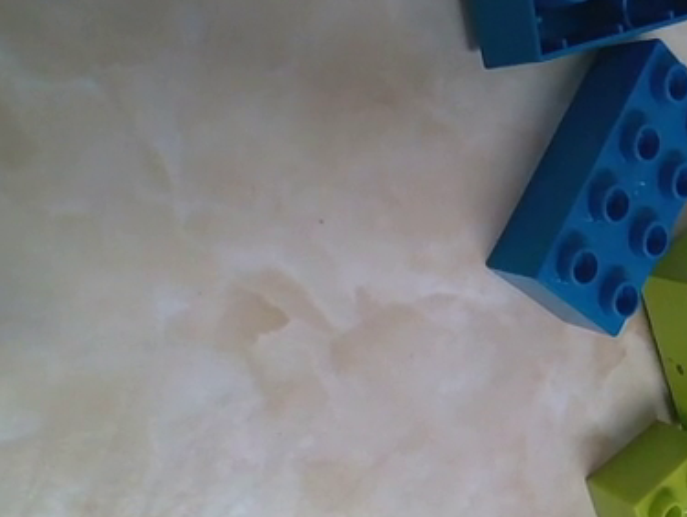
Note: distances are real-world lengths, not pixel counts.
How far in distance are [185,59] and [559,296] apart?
0.09 metres

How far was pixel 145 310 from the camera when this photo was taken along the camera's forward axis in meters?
0.14

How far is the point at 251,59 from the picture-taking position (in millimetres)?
143

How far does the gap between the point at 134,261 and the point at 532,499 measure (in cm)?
12.2

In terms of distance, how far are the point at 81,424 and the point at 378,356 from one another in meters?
0.06

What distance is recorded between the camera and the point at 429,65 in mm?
159

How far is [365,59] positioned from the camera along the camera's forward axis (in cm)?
15.2

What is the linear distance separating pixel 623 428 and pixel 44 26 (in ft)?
0.57

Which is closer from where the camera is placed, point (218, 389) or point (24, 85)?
point (24, 85)

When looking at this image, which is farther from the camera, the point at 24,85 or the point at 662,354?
the point at 662,354

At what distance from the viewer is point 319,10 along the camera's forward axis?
0.482ft

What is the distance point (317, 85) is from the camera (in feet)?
0.49

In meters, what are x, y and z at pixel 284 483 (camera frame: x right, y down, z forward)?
(-0.013, 0.049, 0.157)

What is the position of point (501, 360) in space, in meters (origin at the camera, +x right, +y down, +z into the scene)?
(0.040, 0.026, 0.178)

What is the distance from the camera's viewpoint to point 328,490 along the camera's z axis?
162 mm

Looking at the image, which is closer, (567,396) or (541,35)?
(541,35)

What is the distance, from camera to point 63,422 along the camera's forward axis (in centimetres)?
13.7

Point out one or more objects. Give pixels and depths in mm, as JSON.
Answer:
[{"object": "table", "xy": [125, 226], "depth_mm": 137}, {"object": "blue bricks", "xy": [610, 184], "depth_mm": 159}]
